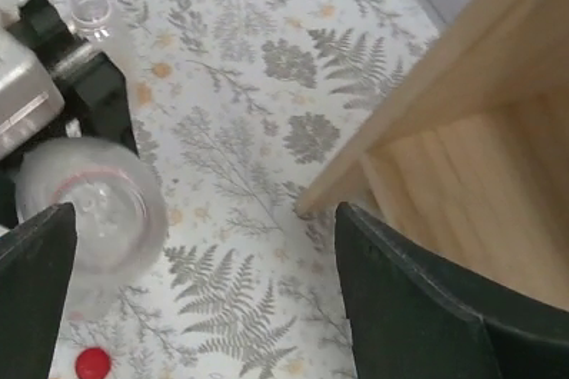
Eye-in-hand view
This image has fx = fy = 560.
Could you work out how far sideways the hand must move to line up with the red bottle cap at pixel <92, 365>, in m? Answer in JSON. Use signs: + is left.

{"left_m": 0.107}

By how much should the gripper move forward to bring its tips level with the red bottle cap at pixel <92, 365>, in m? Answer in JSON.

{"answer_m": 0.093}

